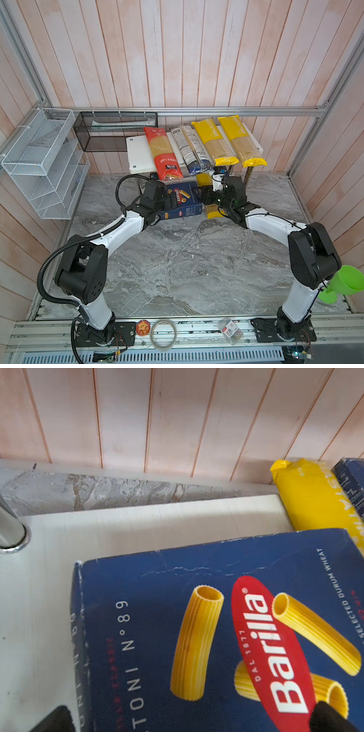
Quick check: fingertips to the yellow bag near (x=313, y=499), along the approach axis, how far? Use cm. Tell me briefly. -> 21.7 cm.
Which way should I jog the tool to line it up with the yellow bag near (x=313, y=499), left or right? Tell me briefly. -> Right, that's it.
